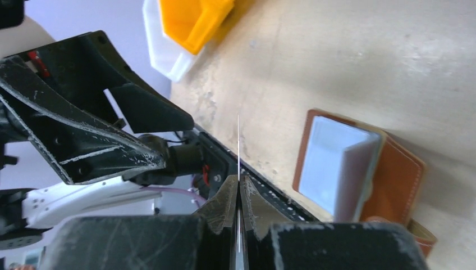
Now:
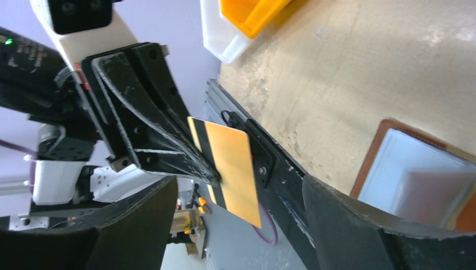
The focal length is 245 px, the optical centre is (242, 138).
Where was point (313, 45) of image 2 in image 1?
[248, 56]
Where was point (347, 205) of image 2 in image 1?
on the gripper
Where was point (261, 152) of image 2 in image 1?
[214, 161]
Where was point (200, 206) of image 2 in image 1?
hidden
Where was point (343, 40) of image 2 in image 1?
[271, 48]
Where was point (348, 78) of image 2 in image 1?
[279, 80]
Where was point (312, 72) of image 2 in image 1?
[251, 79]
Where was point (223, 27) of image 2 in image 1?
[169, 48]
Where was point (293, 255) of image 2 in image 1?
hidden
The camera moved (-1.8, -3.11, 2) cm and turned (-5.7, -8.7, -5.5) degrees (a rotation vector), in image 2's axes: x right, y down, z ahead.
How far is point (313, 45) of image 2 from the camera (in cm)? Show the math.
Same point in image 1: (248, 56)
Lens distortion: small
Corrected for the turn = (248, 56) rotated by (5.7, 8.7, 5.5) degrees = (296, 29)
Parallax in x = 296 - 313 = -17 px
Pixels from centre = 296 - 242 = 54 px
Depth = (focal length · move right - pixels from centre · move ahead) / parallax = (245 · (-1.8) - 54 · 2) / (-17) = (-441 - 108) / (-17) = -549 / (-17) = 32.3 cm
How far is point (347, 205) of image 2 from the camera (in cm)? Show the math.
Same point in image 1: it moves with the camera, so can't triangulate
Depth ≈ 9.2 cm
